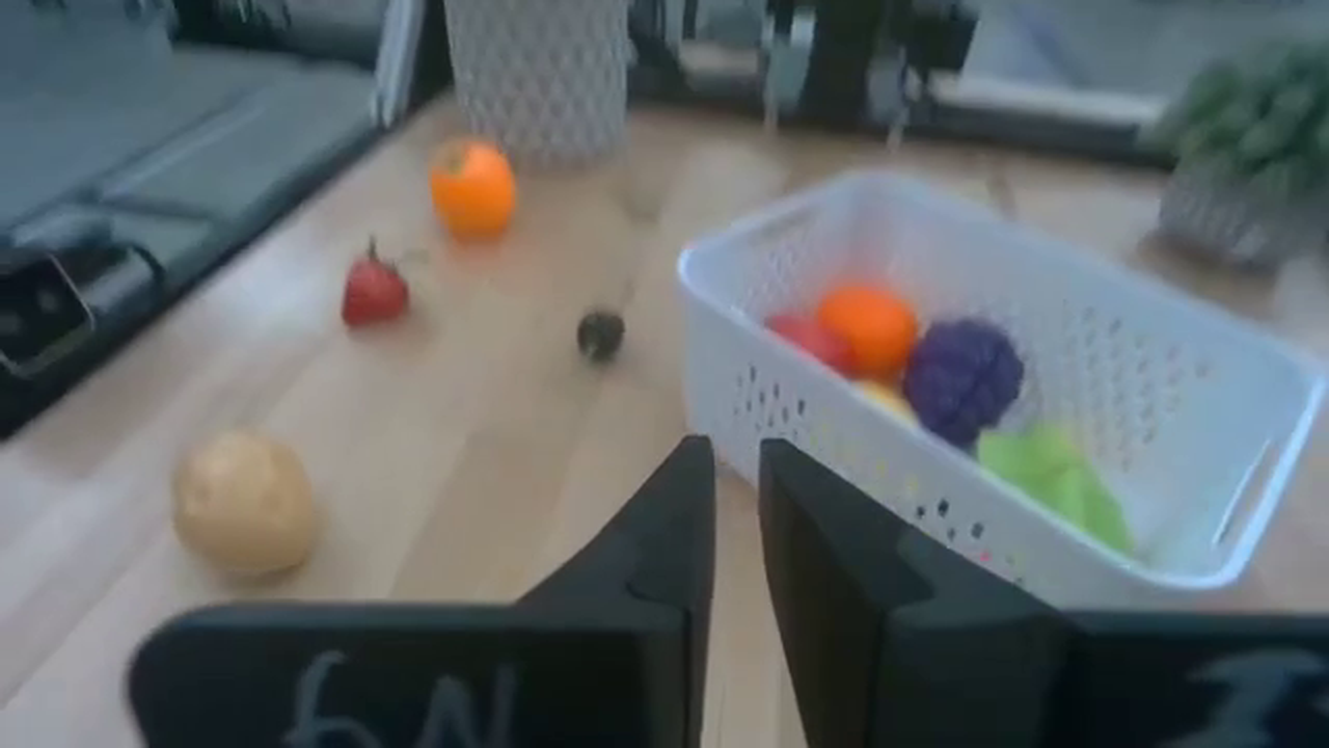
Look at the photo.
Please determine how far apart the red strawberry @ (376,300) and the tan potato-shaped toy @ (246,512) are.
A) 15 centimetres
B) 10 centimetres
A
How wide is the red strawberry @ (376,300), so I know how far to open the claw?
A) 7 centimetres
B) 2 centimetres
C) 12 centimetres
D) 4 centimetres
D
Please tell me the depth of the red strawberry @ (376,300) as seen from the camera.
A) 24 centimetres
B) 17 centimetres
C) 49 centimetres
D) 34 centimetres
D
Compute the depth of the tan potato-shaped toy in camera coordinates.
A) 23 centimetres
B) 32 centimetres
A
